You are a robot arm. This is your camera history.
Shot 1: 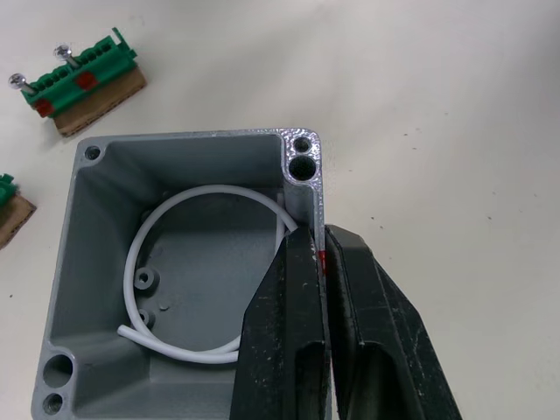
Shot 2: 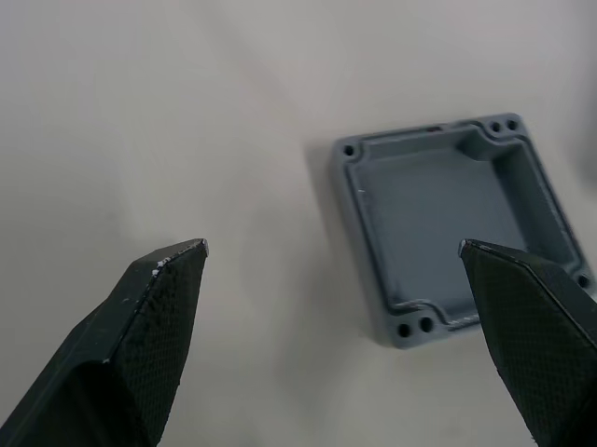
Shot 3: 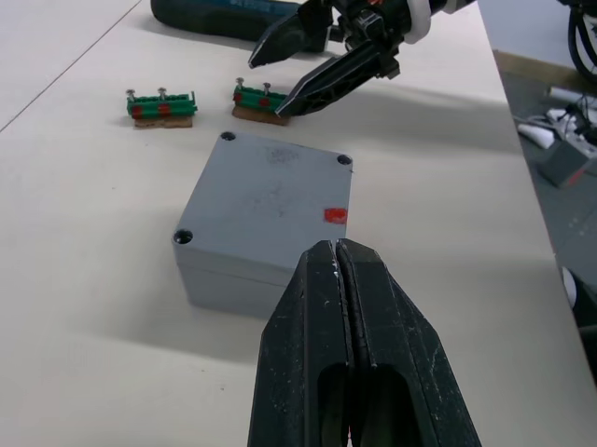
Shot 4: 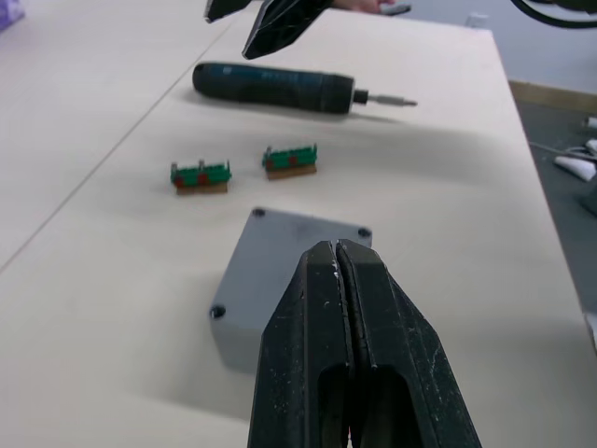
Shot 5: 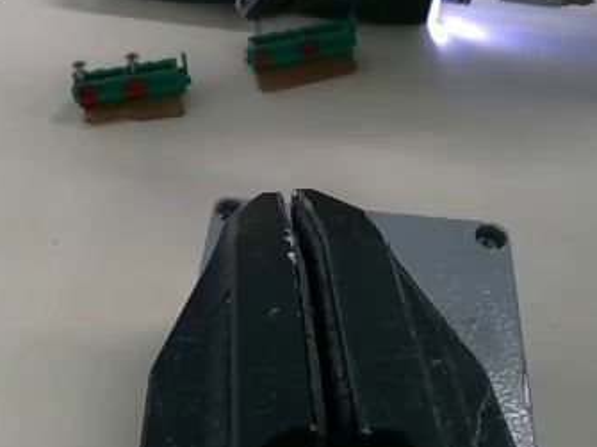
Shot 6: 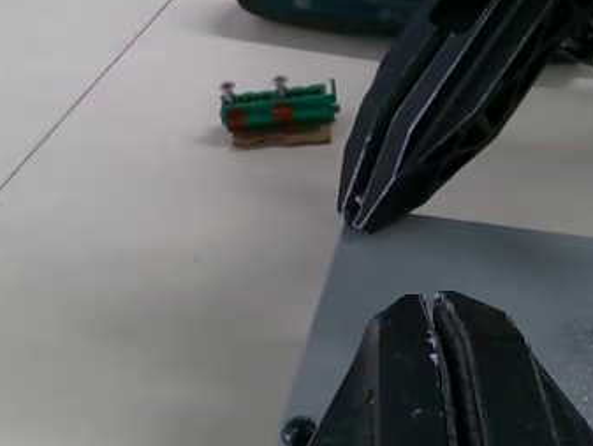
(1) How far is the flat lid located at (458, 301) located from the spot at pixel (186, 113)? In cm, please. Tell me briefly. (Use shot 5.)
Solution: roughly 16.6 cm
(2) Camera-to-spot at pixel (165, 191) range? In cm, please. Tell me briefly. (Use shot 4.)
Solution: The spot at pixel (165, 191) sits about 31.1 cm away.
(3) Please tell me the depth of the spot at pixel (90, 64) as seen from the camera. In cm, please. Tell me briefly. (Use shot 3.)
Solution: Somewhere near 31.9 cm.
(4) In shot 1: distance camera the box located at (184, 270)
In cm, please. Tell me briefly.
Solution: Around 12.1 cm.
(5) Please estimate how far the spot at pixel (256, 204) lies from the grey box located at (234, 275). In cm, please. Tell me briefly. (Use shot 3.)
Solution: It's about 3.4 cm.
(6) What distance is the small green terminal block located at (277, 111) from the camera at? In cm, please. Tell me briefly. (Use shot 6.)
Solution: Roughly 29.9 cm.
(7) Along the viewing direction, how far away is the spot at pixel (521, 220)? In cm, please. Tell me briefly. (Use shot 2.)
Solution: The camera is 15.2 cm from the spot at pixel (521, 220).
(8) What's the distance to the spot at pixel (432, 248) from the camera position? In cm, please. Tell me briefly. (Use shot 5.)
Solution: I'd estimate 17.8 cm.
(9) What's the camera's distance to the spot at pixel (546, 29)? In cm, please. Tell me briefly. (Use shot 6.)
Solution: The spot at pixel (546, 29) sits about 15.8 cm away.
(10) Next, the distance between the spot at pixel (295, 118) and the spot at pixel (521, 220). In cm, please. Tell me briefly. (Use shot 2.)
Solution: Around 10.3 cm.
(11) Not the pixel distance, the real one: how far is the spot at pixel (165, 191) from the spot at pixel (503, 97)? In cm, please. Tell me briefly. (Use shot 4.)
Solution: Around 41.5 cm, point to point.
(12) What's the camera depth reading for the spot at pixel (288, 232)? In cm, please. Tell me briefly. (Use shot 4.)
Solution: I'd say 20.9 cm.
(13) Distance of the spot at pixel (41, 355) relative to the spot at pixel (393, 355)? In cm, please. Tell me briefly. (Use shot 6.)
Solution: Around 20.3 cm, point to point.
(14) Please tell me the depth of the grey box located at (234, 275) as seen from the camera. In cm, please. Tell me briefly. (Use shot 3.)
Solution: Roughly 16.6 cm from the viewpoint.
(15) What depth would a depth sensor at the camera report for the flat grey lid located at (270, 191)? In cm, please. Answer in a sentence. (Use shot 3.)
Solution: The camera is 17.8 cm from the flat grey lid located at (270, 191).
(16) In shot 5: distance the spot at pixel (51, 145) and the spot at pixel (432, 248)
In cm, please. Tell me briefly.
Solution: Looks like 17.5 cm.
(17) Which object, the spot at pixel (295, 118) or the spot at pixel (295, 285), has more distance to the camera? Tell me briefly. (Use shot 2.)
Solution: Farther: the spot at pixel (295, 118)
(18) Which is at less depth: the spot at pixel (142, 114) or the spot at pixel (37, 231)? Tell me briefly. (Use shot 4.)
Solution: The spot at pixel (37, 231), it seems.
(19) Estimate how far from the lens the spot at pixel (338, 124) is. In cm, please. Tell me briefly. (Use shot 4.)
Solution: Depth: 38.8 cm.
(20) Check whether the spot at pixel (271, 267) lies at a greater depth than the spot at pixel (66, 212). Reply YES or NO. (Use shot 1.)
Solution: NO.
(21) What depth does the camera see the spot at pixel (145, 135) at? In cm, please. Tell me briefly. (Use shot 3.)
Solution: Roughly 27.3 cm from the viewpoint.
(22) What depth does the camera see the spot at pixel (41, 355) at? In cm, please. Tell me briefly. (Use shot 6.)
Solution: Approximately 24.6 cm.
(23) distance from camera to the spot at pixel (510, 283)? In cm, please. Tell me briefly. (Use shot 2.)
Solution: Roughly 7.6 cm.
